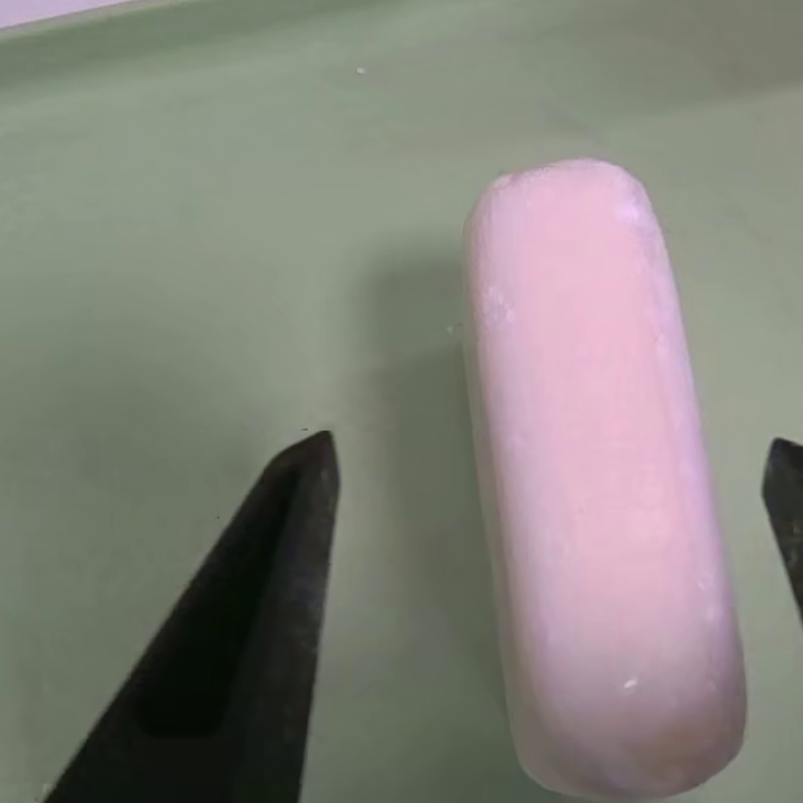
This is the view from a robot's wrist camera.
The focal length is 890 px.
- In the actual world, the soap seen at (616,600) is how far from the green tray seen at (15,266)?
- 5.7 in
